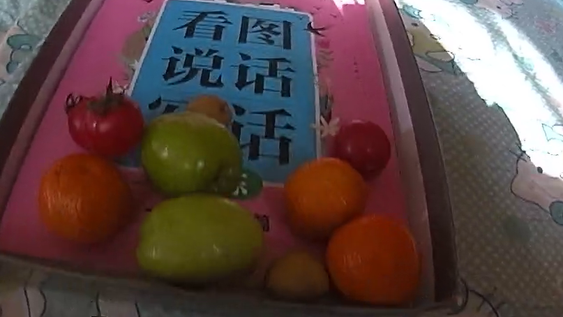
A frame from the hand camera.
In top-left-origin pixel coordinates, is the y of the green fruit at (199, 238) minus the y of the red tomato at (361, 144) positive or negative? positive
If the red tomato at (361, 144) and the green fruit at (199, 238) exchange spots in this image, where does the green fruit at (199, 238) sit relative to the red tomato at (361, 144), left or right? right
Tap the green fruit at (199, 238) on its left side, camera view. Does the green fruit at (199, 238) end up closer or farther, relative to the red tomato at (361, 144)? closer
